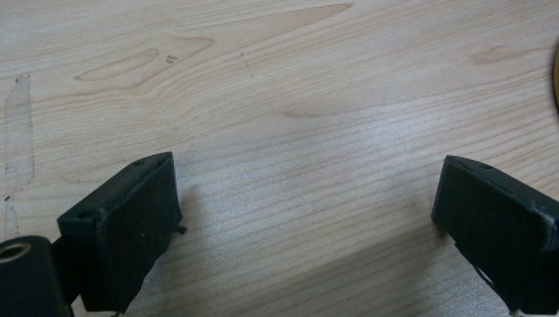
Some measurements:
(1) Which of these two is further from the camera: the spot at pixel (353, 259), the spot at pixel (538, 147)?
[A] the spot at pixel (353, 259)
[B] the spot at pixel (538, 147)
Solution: B
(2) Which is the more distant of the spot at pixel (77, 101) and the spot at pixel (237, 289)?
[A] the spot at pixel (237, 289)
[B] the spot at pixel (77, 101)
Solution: B
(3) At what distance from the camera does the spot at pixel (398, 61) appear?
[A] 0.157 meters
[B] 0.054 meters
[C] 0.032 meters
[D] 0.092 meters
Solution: A
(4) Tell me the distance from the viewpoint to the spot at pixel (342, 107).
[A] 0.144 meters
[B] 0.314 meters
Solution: A
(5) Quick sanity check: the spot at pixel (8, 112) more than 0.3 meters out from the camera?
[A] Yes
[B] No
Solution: B
